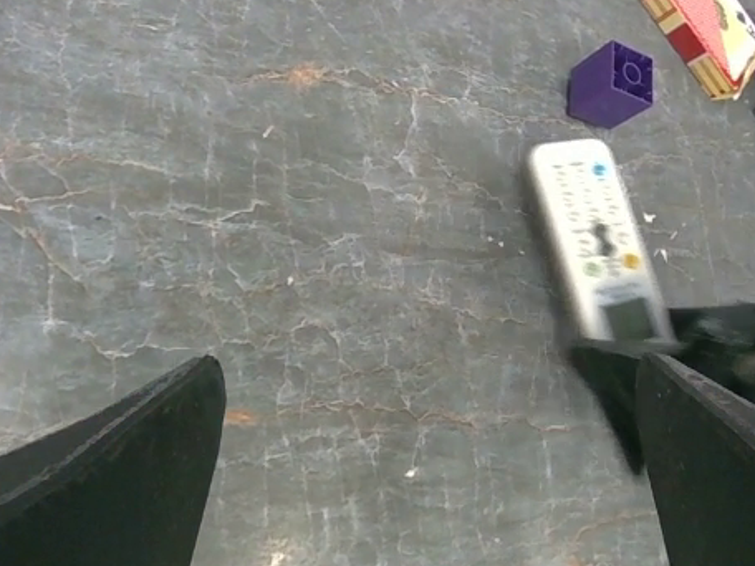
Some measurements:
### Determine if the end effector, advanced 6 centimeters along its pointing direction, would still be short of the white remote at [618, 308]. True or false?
true

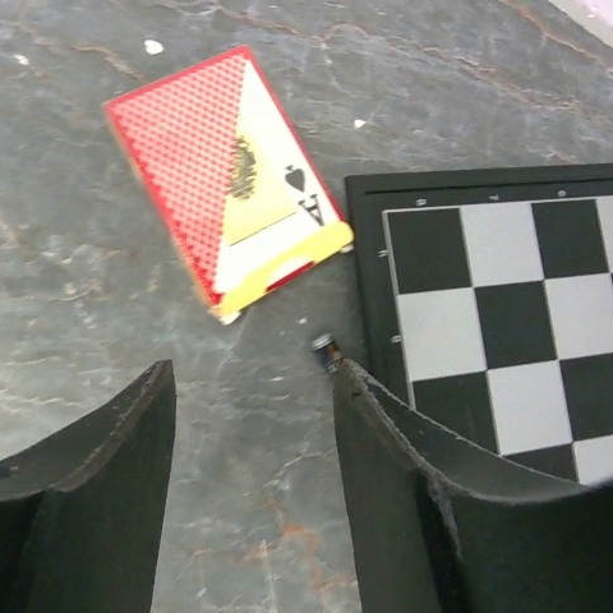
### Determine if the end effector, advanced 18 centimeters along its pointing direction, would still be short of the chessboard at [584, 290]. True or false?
false

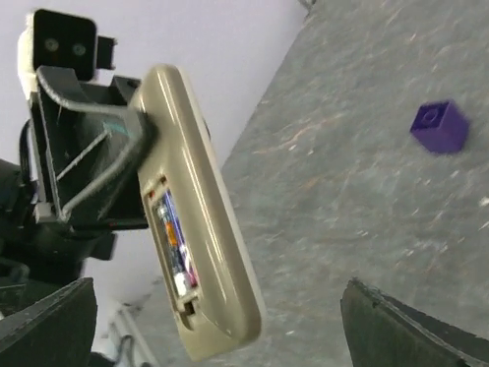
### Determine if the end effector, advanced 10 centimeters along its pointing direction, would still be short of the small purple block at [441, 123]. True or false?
true

